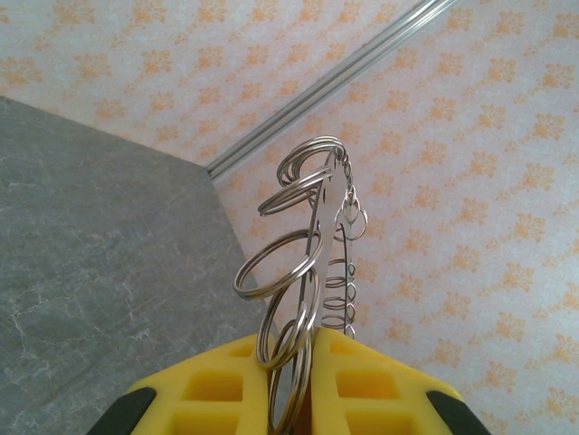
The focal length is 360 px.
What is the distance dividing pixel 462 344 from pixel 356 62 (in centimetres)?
63.0

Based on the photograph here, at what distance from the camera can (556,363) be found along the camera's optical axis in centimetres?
61.9

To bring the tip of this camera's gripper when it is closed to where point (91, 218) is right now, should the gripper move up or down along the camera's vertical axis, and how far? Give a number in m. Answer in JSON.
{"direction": "up", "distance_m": 0.034}

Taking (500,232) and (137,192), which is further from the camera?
(500,232)

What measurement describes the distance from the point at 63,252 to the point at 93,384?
164 mm

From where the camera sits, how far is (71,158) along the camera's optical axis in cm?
53.6

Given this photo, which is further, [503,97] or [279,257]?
[279,257]

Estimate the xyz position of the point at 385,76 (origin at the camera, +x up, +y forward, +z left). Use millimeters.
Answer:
(316, 791, -225)

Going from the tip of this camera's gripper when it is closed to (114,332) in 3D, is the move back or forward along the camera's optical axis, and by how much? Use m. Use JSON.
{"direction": "forward", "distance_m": 0.347}

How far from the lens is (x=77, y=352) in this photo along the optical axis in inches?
15.34

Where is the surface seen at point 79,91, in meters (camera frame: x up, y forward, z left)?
(0.202, 0.560, 0.327)

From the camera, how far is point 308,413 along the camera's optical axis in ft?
0.244

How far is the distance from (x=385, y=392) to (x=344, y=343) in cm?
1.5

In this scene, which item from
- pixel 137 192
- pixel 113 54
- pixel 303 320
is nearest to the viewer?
pixel 303 320

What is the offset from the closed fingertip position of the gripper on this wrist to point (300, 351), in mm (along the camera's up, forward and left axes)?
(6, -17, -2)

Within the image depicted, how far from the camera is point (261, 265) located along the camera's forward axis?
2.878ft

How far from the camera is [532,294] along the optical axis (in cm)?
64.2

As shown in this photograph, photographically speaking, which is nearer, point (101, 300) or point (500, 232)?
point (101, 300)

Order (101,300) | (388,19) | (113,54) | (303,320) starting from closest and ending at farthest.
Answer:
(303,320), (101,300), (113,54), (388,19)

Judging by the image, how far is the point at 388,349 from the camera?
73.5 cm

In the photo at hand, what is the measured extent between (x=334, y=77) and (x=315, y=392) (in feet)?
2.744

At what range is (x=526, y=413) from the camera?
2.072 feet

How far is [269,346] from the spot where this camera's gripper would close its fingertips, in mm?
15

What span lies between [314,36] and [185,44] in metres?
0.260

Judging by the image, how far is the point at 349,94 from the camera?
2.696ft

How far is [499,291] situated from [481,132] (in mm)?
309

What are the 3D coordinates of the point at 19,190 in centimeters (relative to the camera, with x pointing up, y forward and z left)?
(3.4, 43.5, 32.8)
